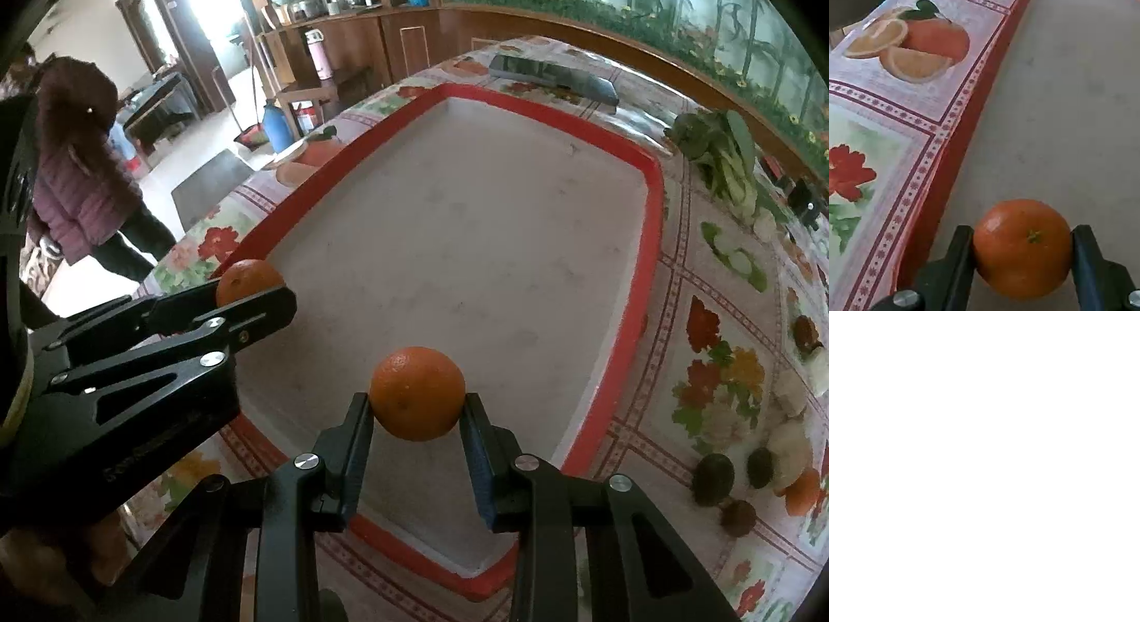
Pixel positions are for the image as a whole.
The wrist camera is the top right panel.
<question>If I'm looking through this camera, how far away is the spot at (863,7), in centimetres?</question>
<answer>73.2 centimetres</answer>
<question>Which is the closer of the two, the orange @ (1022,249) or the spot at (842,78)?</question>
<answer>the orange @ (1022,249)</answer>
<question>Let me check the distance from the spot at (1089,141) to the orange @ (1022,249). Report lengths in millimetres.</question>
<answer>97 millimetres</answer>
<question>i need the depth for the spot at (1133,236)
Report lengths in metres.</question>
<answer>0.148 metres</answer>
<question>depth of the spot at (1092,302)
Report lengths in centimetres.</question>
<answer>7.8 centimetres</answer>
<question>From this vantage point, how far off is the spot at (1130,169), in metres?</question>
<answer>0.169 metres</answer>
